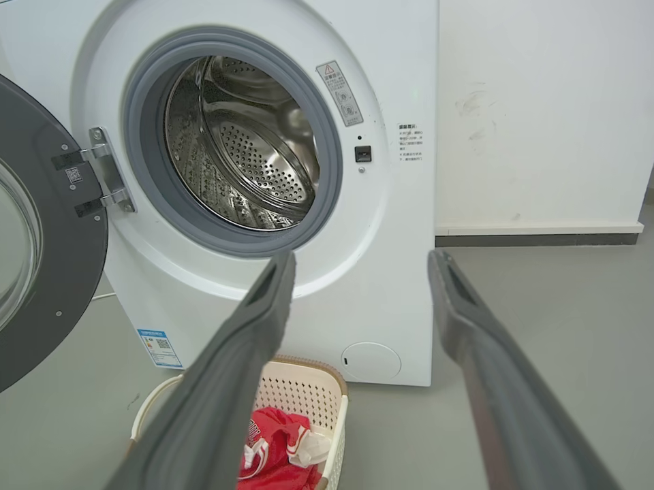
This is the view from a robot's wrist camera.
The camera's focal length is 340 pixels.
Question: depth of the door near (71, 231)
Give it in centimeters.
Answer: Roughly 51.6 cm.

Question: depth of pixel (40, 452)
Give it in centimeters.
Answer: Roughly 67.1 cm.

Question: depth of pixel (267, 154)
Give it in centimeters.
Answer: Roughly 89.1 cm.

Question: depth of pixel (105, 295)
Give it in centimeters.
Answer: Roughly 113.4 cm.

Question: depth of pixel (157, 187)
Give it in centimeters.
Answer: Roughly 57.1 cm.

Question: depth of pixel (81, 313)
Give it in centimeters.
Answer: Roughly 54.7 cm.

